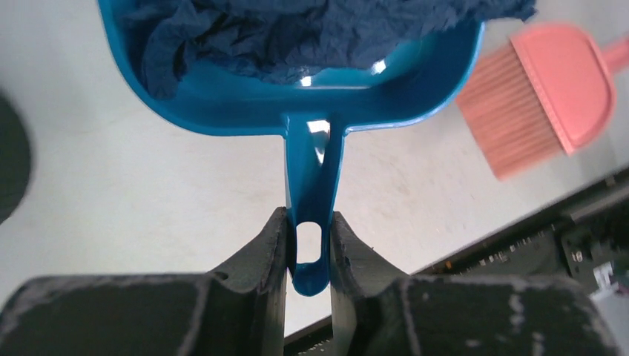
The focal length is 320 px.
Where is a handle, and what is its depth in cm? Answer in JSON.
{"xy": [313, 146], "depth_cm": 11.6}
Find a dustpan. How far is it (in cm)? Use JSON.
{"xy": [341, 101], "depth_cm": 12.3}
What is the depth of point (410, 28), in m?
0.115
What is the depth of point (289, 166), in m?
0.116
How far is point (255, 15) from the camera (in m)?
0.107
